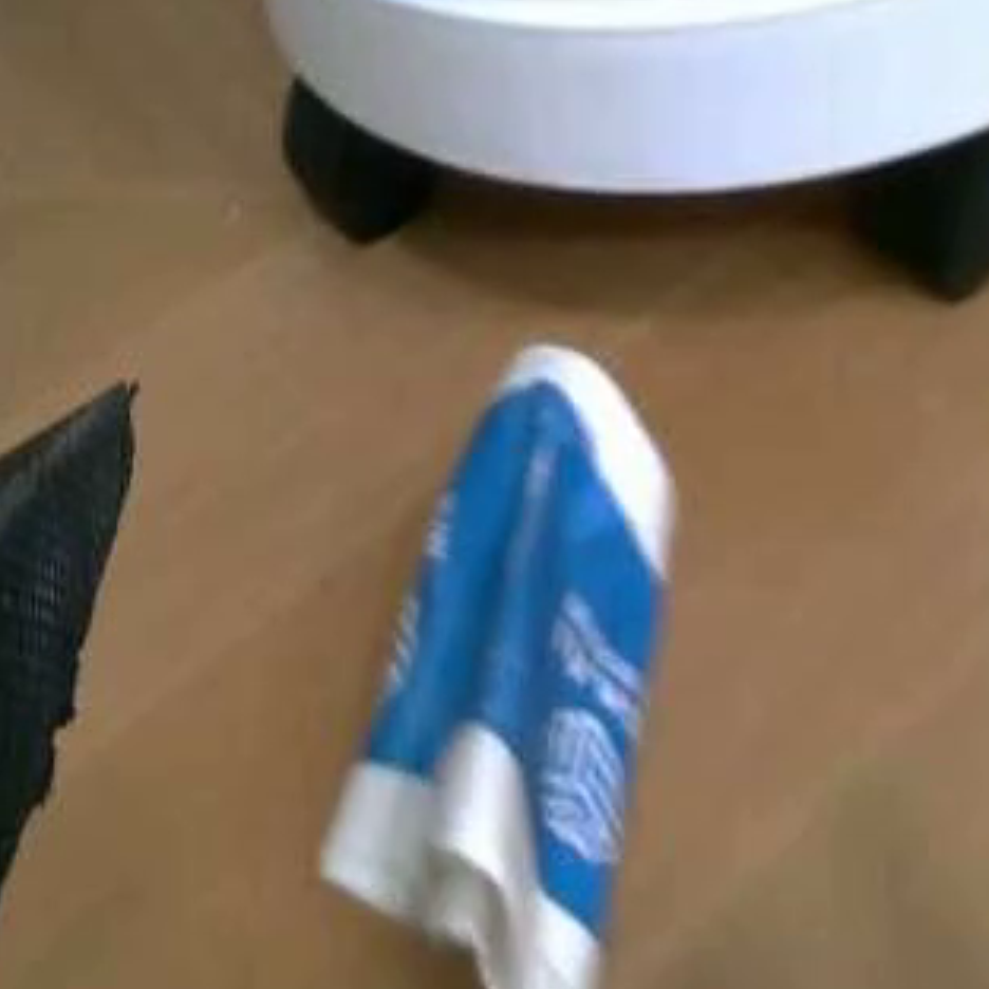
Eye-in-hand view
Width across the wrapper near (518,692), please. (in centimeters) 6.9
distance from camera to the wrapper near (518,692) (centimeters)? 24.2
